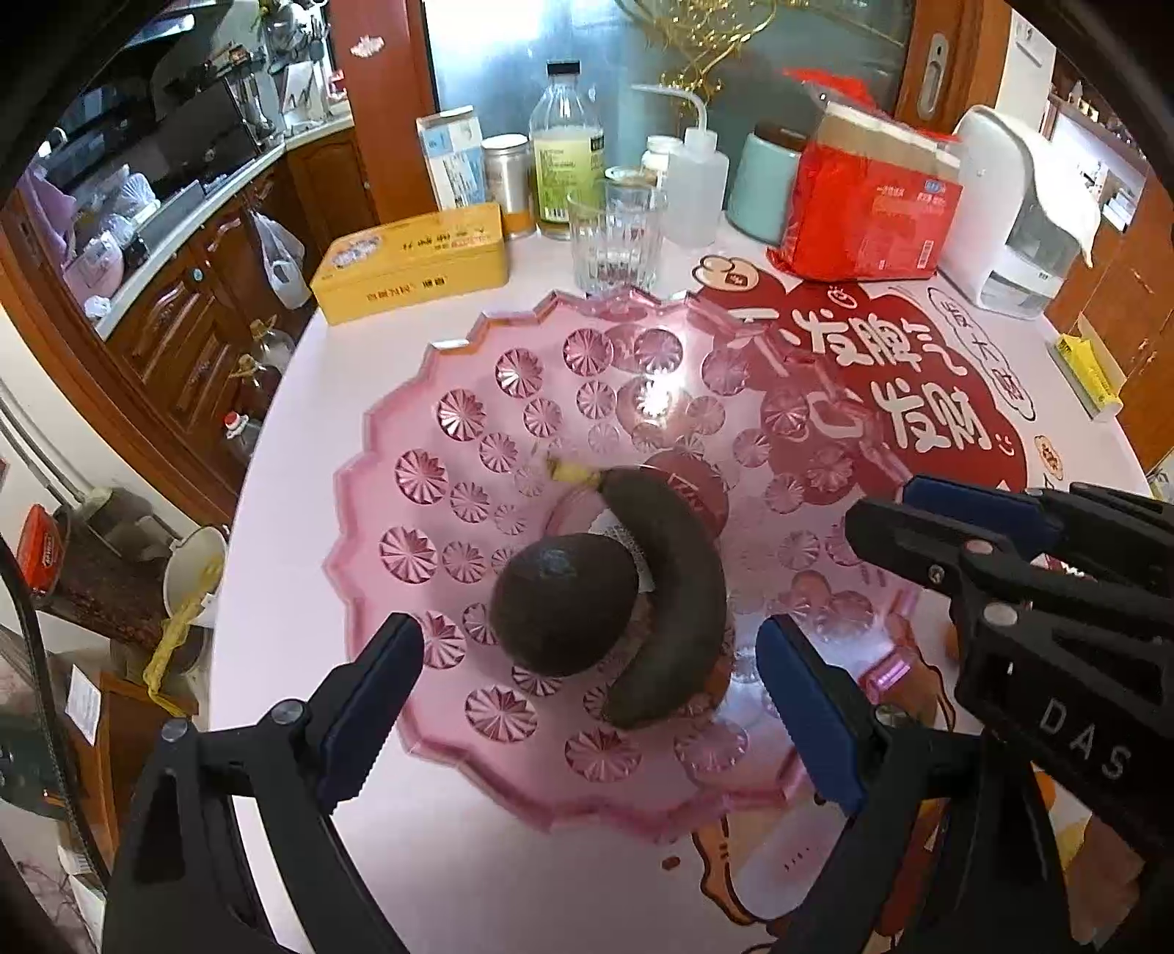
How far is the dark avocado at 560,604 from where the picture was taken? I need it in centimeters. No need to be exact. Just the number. 16
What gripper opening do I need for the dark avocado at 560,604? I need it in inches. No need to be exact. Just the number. 2
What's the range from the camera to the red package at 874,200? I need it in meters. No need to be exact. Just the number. 0.30
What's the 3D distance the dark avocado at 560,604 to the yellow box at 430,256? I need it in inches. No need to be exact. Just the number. 13
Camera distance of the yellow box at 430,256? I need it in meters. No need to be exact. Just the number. 0.33
